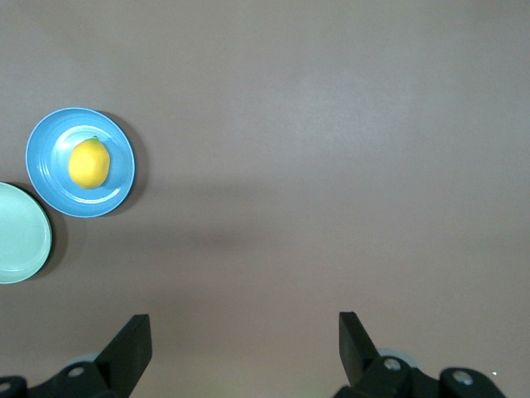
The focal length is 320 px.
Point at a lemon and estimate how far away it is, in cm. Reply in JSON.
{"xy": [89, 162], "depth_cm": 53.7}
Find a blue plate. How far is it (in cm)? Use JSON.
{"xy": [65, 128], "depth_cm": 57.9}
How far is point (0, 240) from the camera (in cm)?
61.9
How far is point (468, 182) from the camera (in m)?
0.587
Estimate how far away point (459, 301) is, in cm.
62.8
